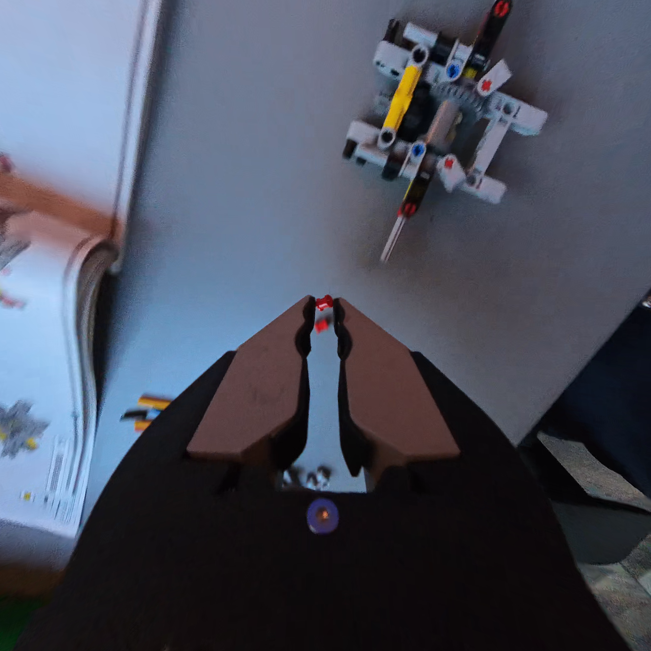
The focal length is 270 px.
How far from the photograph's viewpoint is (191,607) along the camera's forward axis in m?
0.040

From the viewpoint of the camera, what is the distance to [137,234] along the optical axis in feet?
0.520

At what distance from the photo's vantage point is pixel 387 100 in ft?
0.434

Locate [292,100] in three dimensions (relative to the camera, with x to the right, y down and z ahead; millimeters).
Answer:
(-17, -116, 140)

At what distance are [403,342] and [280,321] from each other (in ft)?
0.374

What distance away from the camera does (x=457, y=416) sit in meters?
0.073

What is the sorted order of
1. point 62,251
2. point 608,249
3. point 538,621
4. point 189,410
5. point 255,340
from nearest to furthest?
point 538,621 < point 189,410 < point 255,340 < point 62,251 < point 608,249

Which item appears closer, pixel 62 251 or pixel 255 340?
pixel 255 340

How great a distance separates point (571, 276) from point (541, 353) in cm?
5.9

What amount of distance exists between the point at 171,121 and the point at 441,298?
0.610 feet

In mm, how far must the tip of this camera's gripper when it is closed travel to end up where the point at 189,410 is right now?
94

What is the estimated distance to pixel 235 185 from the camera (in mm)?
153

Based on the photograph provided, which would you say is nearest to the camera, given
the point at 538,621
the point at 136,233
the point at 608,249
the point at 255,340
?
the point at 538,621

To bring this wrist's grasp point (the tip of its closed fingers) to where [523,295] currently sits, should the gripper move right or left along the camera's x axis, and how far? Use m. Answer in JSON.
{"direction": "right", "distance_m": 0.137}

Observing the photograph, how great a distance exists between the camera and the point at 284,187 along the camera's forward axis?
0.155 meters

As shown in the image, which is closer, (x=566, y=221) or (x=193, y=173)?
(x=193, y=173)

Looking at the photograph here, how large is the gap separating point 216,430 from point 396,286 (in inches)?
5.67

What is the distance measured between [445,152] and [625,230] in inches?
5.62

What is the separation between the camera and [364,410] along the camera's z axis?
0.074 m

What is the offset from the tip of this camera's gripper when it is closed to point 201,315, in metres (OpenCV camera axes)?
(-0.081, 0.009, 0.027)

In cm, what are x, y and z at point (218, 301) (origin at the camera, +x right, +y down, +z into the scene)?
(-6.9, -1.5, 17.7)

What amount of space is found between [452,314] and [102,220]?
22.1 centimetres

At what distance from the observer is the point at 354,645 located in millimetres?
37

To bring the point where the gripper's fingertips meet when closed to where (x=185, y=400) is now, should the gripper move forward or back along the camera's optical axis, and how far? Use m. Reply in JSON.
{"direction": "back", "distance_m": 0.075}

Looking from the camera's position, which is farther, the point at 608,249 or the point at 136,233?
the point at 608,249

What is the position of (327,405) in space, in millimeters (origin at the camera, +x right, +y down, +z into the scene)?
(2, 62, 213)

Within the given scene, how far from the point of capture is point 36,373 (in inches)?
6.62
